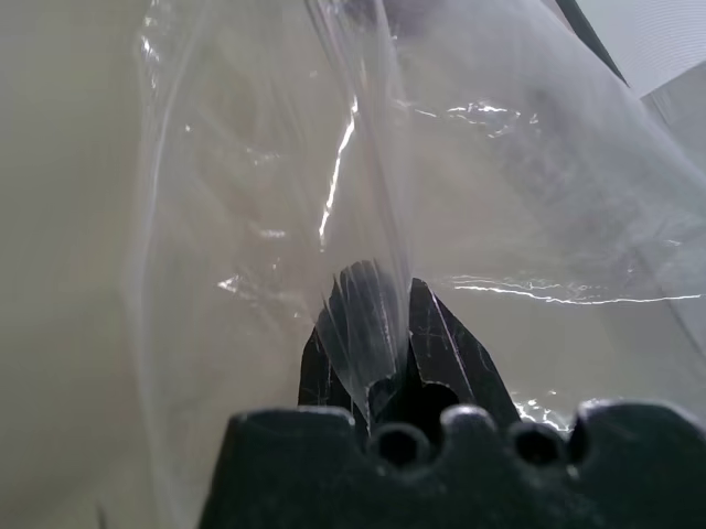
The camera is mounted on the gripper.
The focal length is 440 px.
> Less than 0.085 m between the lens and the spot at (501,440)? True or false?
true
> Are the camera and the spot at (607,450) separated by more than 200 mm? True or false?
false
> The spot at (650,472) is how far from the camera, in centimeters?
6.3 cm
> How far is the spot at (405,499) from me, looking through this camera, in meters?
0.053 m
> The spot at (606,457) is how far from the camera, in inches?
2.6 in
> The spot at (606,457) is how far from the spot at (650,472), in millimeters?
6 mm
